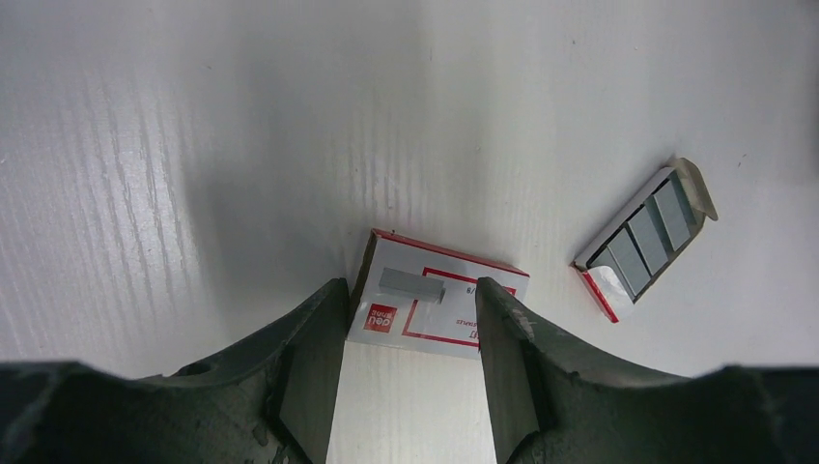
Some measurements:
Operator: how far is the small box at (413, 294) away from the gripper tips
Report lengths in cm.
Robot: 0.7 centimetres
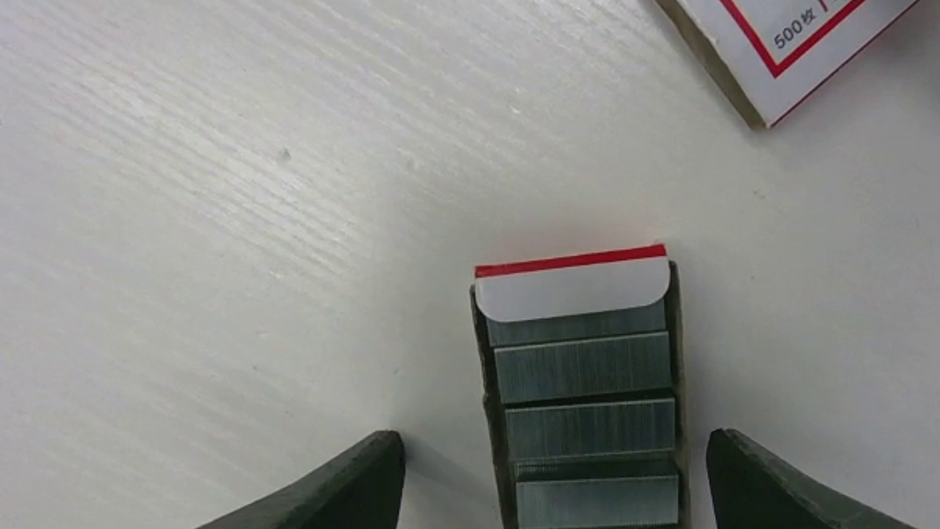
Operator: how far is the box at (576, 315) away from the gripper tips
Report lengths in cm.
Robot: 3.0 centimetres
